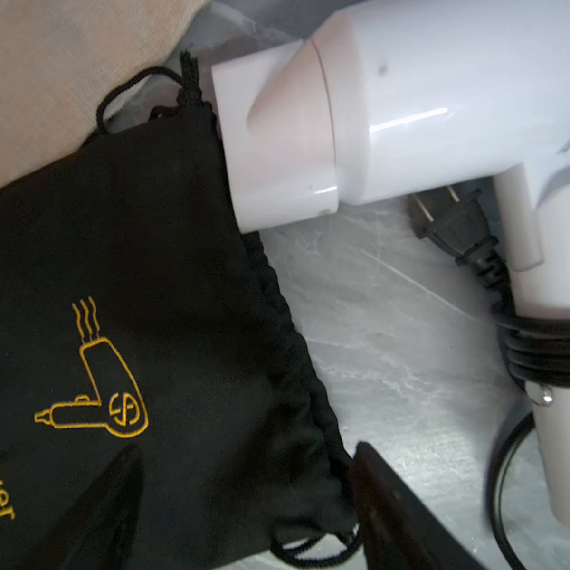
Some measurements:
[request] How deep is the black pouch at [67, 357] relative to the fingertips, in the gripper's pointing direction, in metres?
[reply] about 0.071 m
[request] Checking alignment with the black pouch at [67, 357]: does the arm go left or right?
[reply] left
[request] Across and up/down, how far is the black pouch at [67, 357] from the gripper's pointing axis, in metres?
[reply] left by 0.096 m, down by 0.022 m
